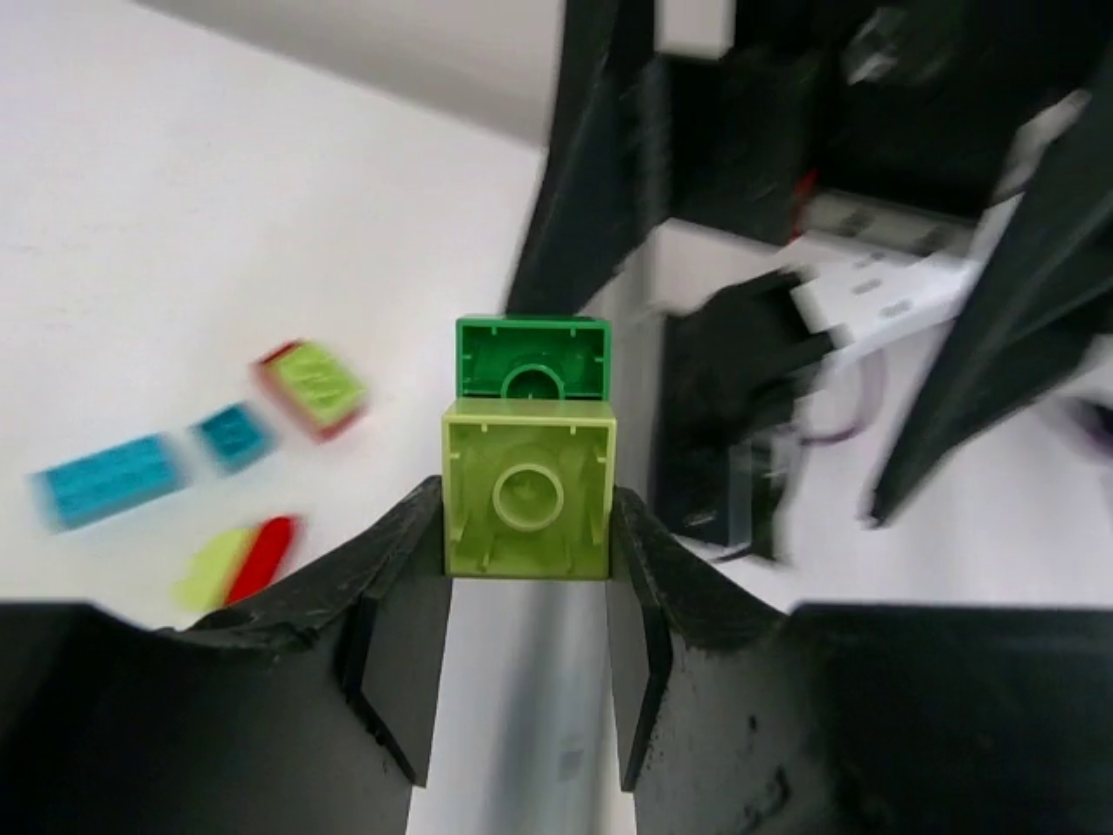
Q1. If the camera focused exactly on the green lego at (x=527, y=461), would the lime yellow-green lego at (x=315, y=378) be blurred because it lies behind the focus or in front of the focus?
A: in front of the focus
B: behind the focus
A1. B

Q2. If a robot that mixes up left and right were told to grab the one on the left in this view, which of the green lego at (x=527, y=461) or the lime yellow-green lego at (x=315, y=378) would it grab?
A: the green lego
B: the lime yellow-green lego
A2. A

